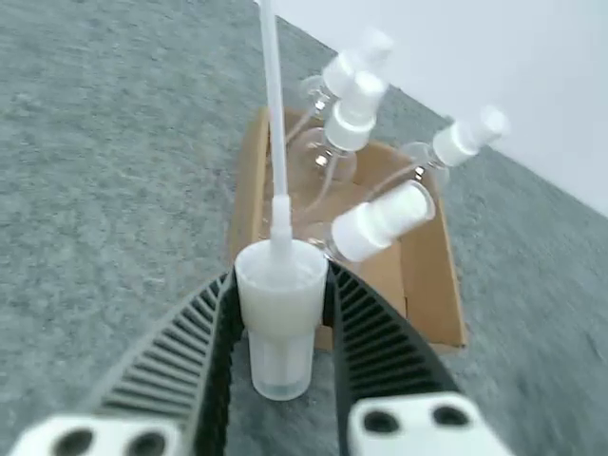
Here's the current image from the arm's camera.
nearer of the cardboard box near [431, 281] and pixel [394, 408]: pixel [394, 408]
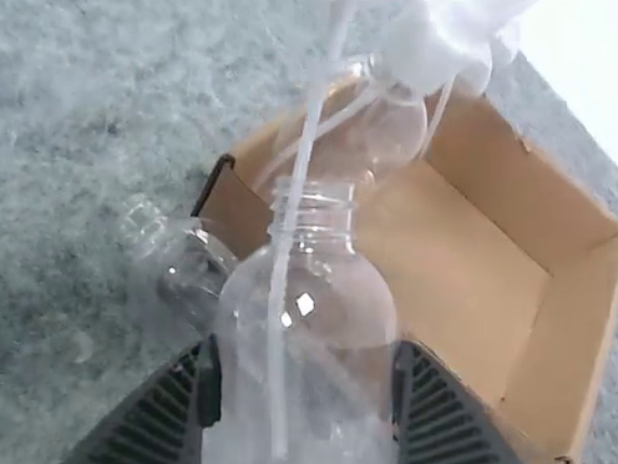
nearer of pixel [25, 85] and the open bottle near [349, 317]: open bottle near [349, 317]
